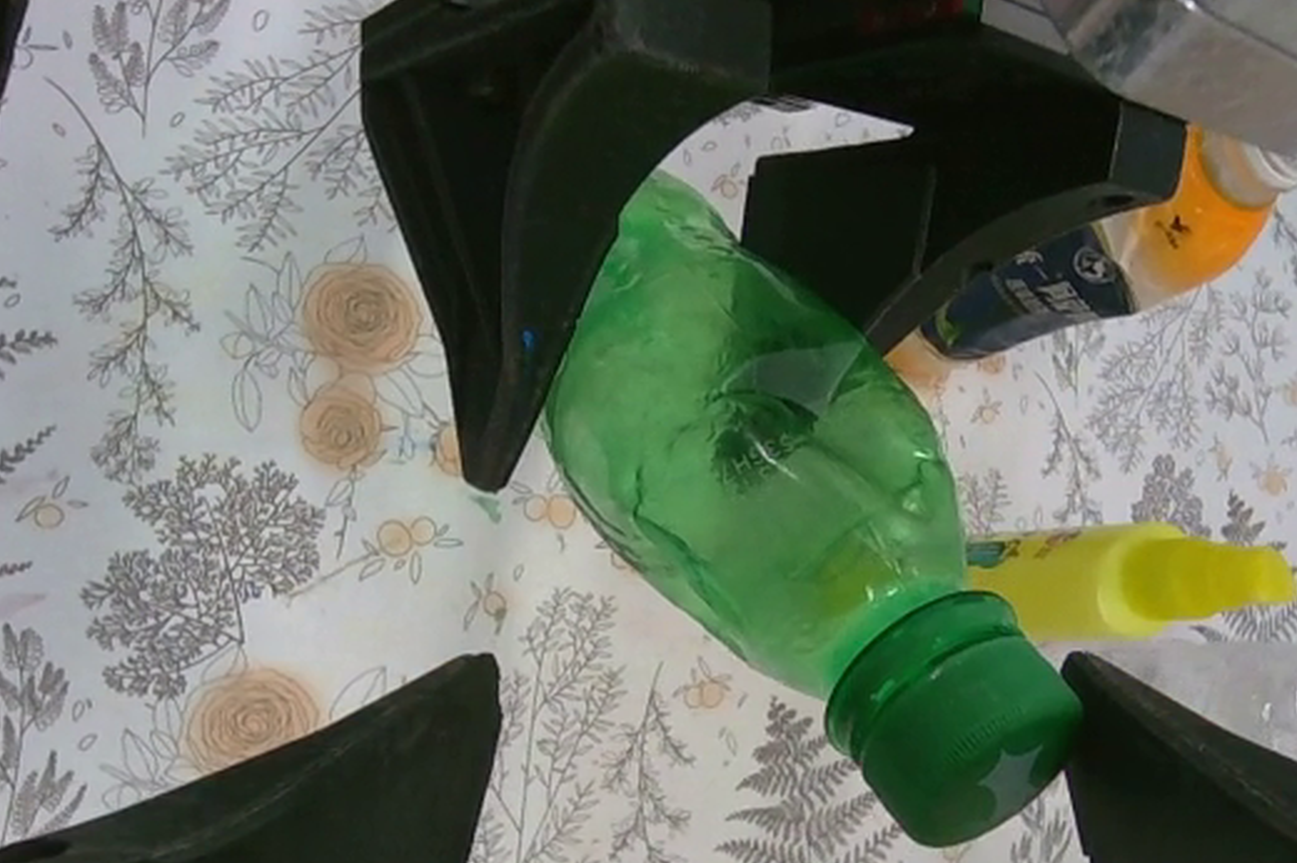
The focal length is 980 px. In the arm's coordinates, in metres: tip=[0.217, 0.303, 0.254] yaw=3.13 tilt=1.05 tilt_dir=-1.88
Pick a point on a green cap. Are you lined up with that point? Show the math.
Green cap: pixel (951, 714)
Going straight down, the gripper lands at: (775, 678)
Error right in the picture ≈ 0.009 m
Error up in the picture ≈ -0.005 m
Picture right, in the arm's axes = (cos(yaw), sin(yaw)) = (cos(3.13), sin(3.13)) = (-1.000, 0.012)
Picture up, in the arm's axes = (-sin(yaw), cos(yaw)) = (-0.012, -1.000)
Move = error right · picture right + error up · picture up = 0.009 · (-1.000, 0.012) + (-0.005) · (-0.012, -1.000) = (-0.009, 0.005) m
New position = tip + move = (0.217, 0.303) + (-0.009, 0.005) = (0.208, 0.308) m
Length of the move = √((-0.009)² + 0.005²) = 0.010 m
Lined up (within 0.02 m)? 0.010 < 0.02, so yes
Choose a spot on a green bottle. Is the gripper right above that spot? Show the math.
Green bottle: pixel (737, 440)
Going straight down, the gripper lands at: (775, 678)
Error right in the picture ≈ -0.006 m
Error up in the picture ≈ 0.036 m
Picture right, in the arm's axes = (cos(yaw), sin(yaw)) = (cos(3.13), sin(3.13)) = (-1.000, 0.012)
Picture up, in the arm's axes = (-sin(yaw), cos(yaw)) = (-0.012, -1.000)
Move = error right · picture right + error up · picture up = -0.006 · (-1.000, 0.012) + 0.036 · (-0.012, -1.000) = (0.006, -0.036) m
New position = tip + move = (0.217, 0.303) + (0.006, -0.036) = (0.223, 0.267) m
Length of the move = √(0.006² + (-0.036)²) = 0.036 m
Lined up (within 0.02 m)? 0.036 ≥ 0.02, so no
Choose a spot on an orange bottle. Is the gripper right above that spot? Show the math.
Orange bottle: pixel (1136, 260)
Going straight down, the gripper lands at: (775, 678)
Error right in the picture ≈ 0.159 m
Error up in the picture ≈ 0.123 m
Picture right, in the arm's axes = (cos(yaw), sin(yaw)) = (cos(3.13), sin(3.13)) = (-1.000, 0.012)
Picture up, in the arm's axes = (-sin(yaw), cos(yaw)) = (-0.012, -1.000)
Move = error right · picture right + error up · picture up = 0.159 · (-1.000, 0.012) + 0.123 · (-0.012, -1.000) = (-0.160, -0.121) m
New position = tip + move = (0.217, 0.303) + (-0.160, -0.121) = (0.057, 0.182) m
Length of the move = √((-0.160)² + (-0.121)²) = 0.201 m
Lined up (within 0.02 m)? 0.201 ≥ 0.02, so no
